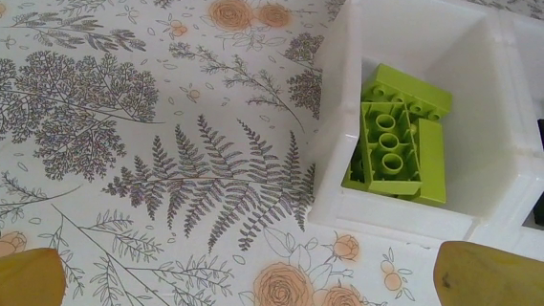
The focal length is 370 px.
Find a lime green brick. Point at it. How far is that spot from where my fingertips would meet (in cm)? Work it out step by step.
Where the fingertips would meet: pixel (248, 264), depth ≈ 9.4 cm
Lime green brick: pixel (425, 100), depth ≈ 29.1 cm
Ahead = object depth − fingertip depth = 29.1 − 9.4 = 19.7 cm
Right of the fingertips ≈ 14.3 cm
Down from the fingertips ≈ -5.5 cm
Distance = √(ahead² + right² + down²) = √(19.7² + 14.3² + (-5.5)²) = 25.0 cm
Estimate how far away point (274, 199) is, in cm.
27.1
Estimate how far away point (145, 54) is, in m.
0.307
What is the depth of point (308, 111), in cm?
31.0
